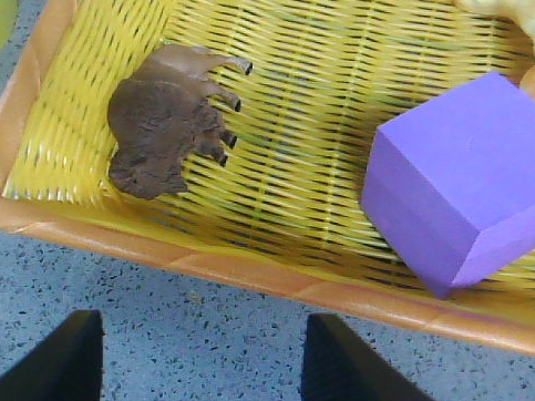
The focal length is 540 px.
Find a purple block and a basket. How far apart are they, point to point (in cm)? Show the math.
Purple block: pixel (463, 188), depth ≈ 20.5 cm
Basket: pixel (355, 44), depth ≈ 30.9 cm
Difference across the image ≈ 8.7 cm
Depth difference = 30.9 − 20.5 = 10.4 cm
Total distance = √(difference across the image² + depth difference²) = √(8.7² + 10.4²) = 13.6 cm
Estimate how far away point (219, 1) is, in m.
0.318
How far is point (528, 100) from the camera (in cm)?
22.3
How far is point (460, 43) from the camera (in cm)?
31.0
